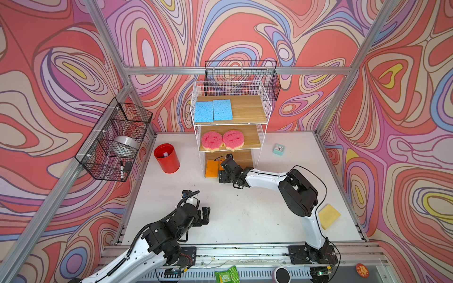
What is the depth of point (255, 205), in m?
0.894
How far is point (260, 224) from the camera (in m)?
0.839
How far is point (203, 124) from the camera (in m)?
0.703
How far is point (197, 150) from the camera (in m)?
0.803
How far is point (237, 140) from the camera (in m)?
0.803
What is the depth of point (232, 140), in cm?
80.3
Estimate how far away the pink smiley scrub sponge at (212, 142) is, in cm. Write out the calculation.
Endpoints: (201, 142), (222, 142)
Real span ≈ 9.7 cm
Span in pixels = 222 - 201 = 21 px
Focal length ≈ 170 px
Depth = focal length * real span / span in pixels = 170 * 9.7 / 21 = 78.5 cm
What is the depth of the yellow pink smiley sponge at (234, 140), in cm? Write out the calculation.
Endpoints: (223, 140), (245, 140)
Real span ≈ 10.3 cm
Span in pixels = 245 - 223 = 22 px
Depth = focal length * real span / span in pixels = 170 * 10.3 / 22 = 79.6 cm
